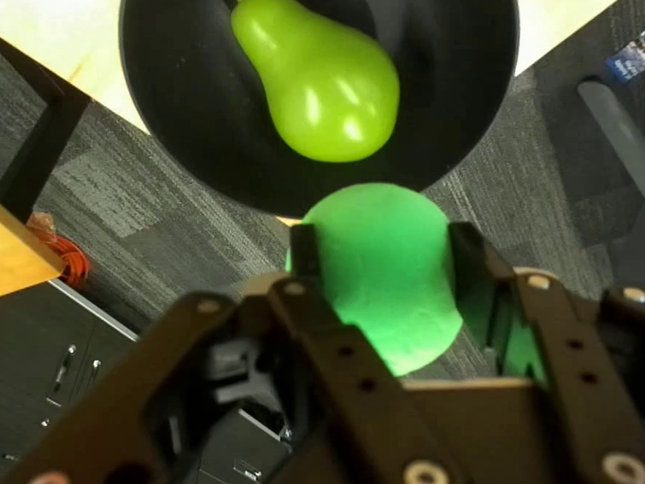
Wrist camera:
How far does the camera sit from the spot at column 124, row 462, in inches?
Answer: About 2.9 in
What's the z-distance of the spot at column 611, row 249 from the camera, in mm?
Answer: About 1484 mm
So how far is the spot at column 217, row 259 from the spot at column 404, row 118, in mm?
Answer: About 1201 mm
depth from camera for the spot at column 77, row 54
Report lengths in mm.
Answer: About 303 mm
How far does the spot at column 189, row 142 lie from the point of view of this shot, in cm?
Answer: About 28.4 cm
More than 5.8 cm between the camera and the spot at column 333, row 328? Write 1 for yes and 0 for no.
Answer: 1
